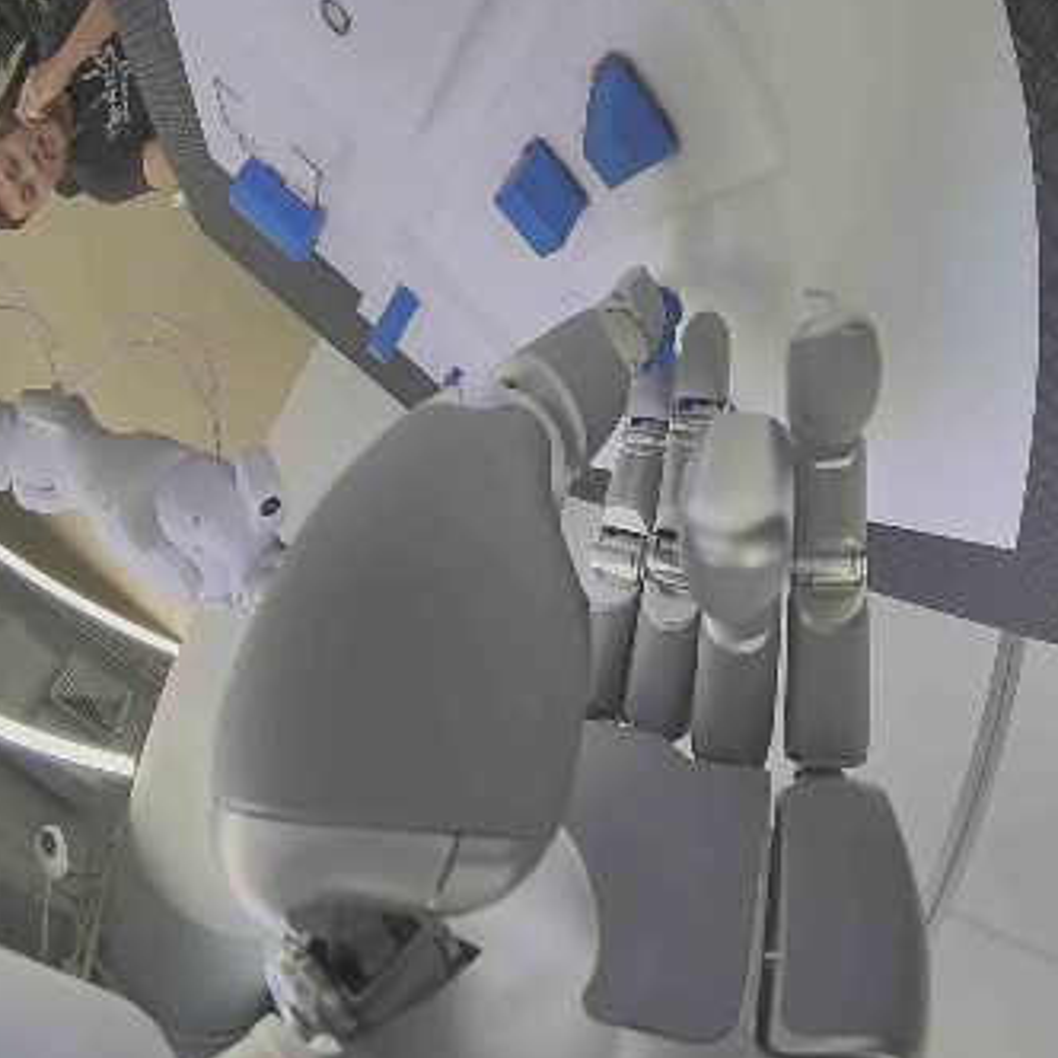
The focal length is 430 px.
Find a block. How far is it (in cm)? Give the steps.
Location: (543, 202)
Endpoints: (515, 166), (568, 230)
Size in pixels = sqrt((568 - 515)^2 + (230 - 166)^2) = 83 px
Actual size: about 2.0 cm
Depth = focal length * actual size / size in pixels = 430 * 2.0 / 83 = 10.4 cm
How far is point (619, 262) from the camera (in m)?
0.14
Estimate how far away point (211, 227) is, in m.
0.48
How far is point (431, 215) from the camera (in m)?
0.18
